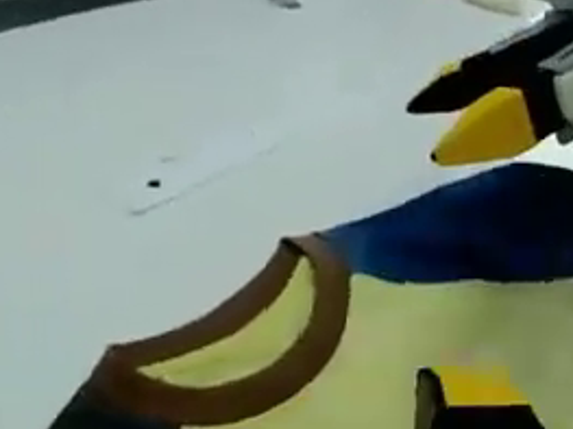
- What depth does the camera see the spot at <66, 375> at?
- About 0.181 m.
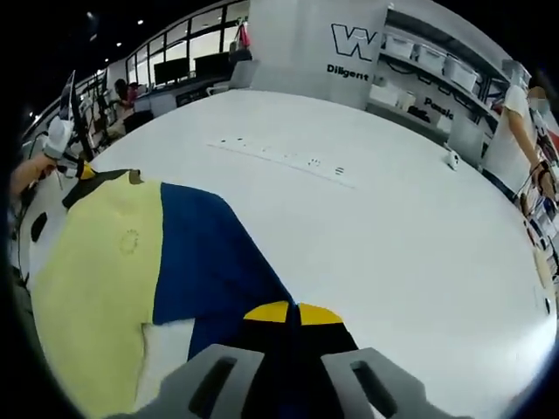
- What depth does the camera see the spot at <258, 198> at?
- About 0.223 m.
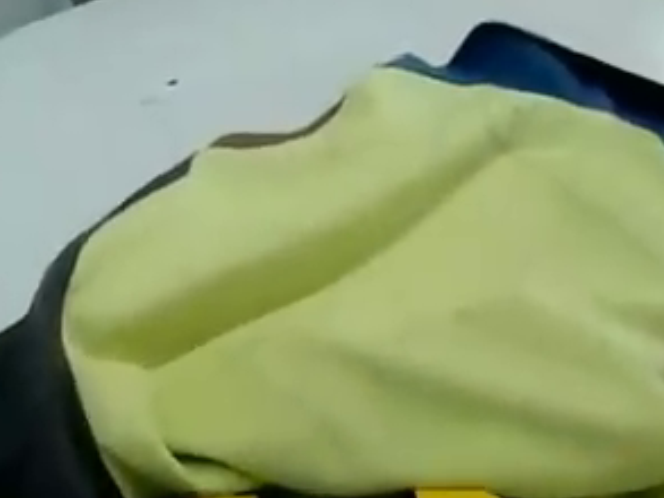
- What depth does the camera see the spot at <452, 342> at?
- About 0.137 m.
